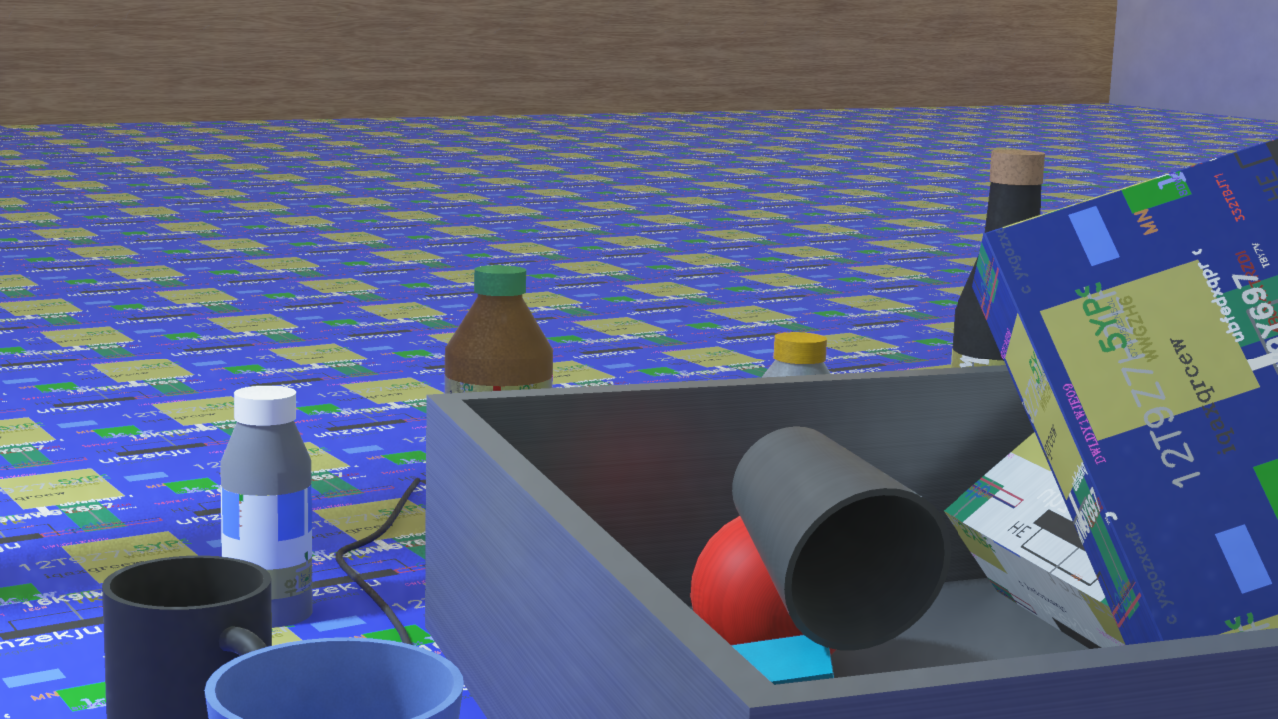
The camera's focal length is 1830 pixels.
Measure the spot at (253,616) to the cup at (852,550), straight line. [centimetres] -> 24.8 cm.
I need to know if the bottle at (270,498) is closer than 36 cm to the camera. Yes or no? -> No.
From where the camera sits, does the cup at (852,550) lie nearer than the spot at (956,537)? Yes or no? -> Yes.
